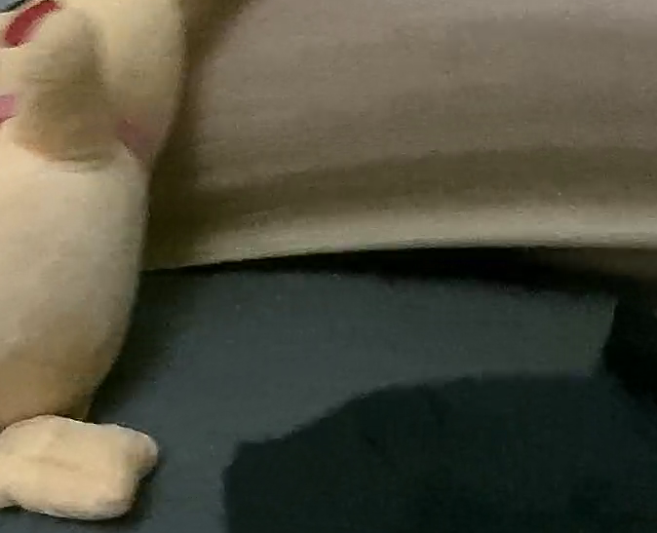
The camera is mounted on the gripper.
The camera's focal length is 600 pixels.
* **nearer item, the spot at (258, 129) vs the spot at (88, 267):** the spot at (88, 267)
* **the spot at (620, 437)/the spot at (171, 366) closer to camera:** the spot at (620, 437)
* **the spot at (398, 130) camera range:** 41.3 cm
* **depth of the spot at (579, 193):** 40.0 cm
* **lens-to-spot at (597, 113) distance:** 37.5 cm
